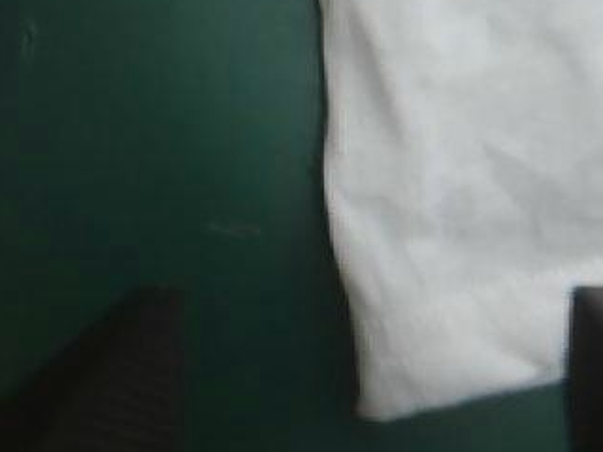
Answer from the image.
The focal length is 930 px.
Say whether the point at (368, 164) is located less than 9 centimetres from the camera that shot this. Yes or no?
no

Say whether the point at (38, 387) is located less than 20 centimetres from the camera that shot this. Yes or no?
yes

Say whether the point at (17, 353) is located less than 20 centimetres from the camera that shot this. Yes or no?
yes

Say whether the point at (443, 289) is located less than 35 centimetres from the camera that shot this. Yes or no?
yes

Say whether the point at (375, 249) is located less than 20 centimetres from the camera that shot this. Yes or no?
yes

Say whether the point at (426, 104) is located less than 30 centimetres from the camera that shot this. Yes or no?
yes

